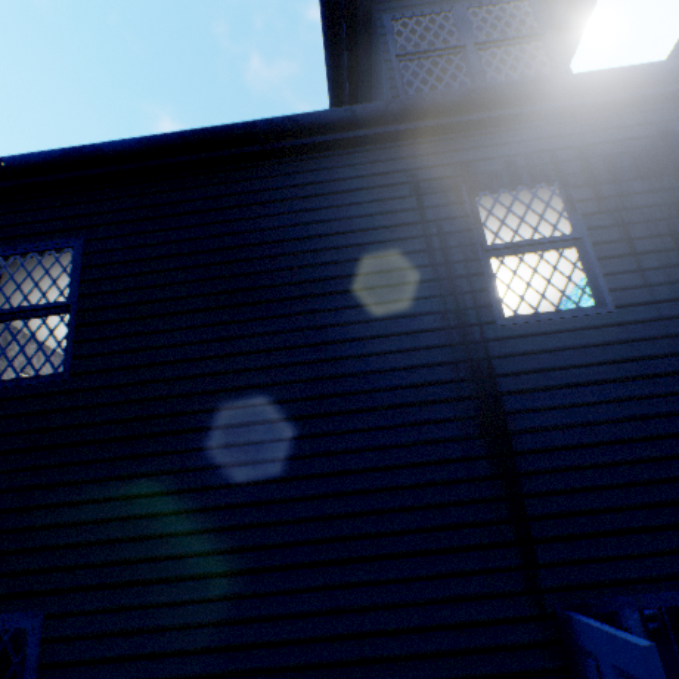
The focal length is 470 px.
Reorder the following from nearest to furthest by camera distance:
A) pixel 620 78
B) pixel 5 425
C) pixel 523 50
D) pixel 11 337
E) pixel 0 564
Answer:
pixel 0 564
pixel 5 425
pixel 620 78
pixel 523 50
pixel 11 337

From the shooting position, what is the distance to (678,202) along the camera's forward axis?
4669mm

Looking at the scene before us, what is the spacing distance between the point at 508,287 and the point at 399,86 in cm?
422

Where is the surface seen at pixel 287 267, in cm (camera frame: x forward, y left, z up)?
(466, 52, 70)

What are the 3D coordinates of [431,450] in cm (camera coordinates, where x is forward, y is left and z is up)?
(390, -76, -92)

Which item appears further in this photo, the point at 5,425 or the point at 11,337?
the point at 11,337

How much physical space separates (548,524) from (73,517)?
3.84 metres

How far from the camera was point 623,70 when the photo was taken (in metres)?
4.77

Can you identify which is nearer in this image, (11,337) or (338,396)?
(338,396)

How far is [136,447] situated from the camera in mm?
4055

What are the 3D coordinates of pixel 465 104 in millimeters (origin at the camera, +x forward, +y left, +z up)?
(4816, -1255, 2352)

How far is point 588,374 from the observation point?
4075mm

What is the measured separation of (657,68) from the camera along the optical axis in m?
4.77

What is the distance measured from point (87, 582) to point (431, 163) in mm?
5002

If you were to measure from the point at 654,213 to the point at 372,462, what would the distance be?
3.61m

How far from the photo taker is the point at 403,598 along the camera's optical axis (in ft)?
11.5

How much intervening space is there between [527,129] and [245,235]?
3.20 metres

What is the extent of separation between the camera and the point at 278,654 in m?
3.40

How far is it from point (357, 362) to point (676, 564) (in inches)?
111

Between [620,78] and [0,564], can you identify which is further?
[620,78]

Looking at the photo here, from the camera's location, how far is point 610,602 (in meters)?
3.41

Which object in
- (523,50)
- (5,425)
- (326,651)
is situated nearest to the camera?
(326,651)

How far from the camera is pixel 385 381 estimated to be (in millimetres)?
4153
